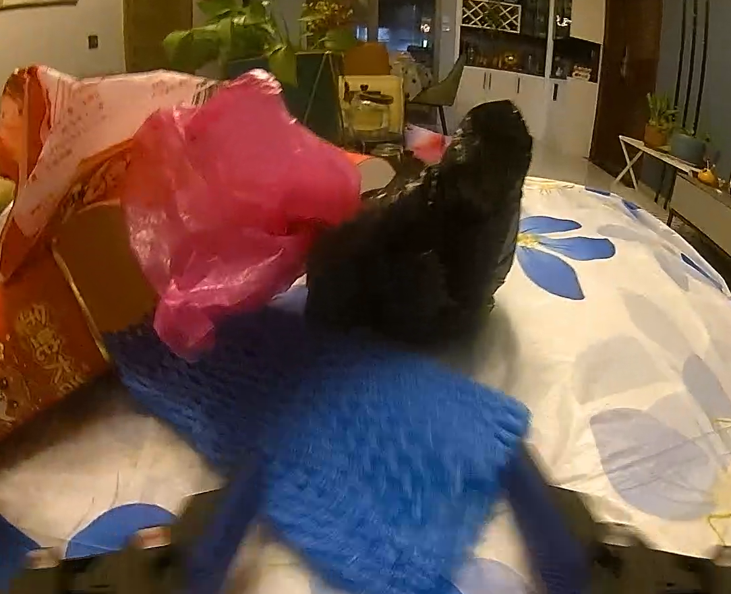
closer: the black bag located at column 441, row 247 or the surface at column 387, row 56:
The black bag located at column 441, row 247.
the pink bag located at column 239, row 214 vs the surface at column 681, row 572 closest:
The surface at column 681, row 572.
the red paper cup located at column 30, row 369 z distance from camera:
4.7 inches.
